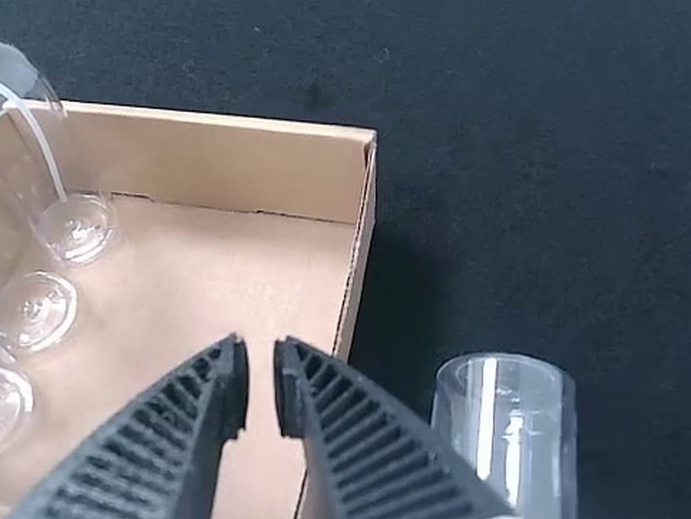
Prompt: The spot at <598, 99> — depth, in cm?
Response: approx. 30.6 cm

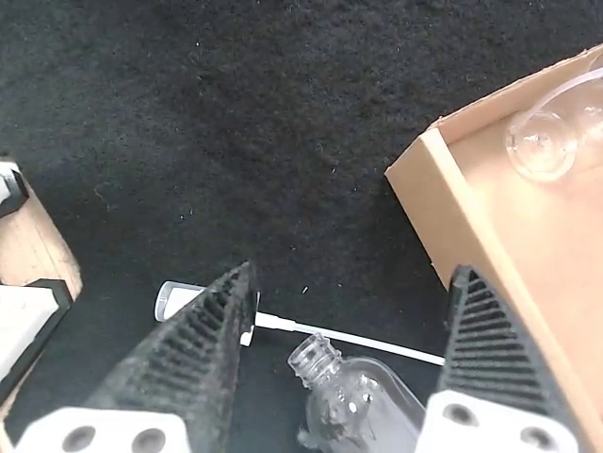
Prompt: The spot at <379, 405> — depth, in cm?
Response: approx. 16.3 cm

